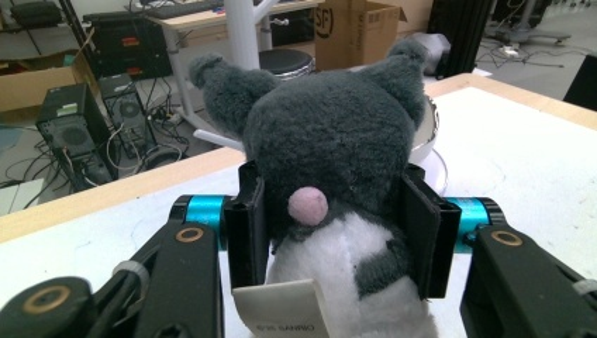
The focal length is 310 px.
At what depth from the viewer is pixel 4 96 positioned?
1.823m

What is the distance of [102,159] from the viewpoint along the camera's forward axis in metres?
1.338

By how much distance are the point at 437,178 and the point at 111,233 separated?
353 millimetres

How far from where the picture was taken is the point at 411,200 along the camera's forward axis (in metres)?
0.083

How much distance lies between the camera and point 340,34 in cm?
200.5

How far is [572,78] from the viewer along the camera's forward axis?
220.8cm

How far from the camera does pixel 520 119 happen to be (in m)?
0.470

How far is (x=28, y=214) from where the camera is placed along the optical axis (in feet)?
1.144

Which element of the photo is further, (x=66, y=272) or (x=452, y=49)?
(x=452, y=49)

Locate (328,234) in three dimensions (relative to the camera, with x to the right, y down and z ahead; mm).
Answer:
(7, 16, 74)

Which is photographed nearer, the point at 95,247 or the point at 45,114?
the point at 95,247

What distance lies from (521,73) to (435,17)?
0.803 meters

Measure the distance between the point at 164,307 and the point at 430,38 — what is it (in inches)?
98.38

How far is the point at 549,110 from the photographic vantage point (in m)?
0.505

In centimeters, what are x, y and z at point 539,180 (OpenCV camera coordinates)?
(28.1, 1.4, 35.2)

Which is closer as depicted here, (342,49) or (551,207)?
(551,207)

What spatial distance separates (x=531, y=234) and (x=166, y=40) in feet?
5.428

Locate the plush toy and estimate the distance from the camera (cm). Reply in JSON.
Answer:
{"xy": [338, 162], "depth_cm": 8.0}
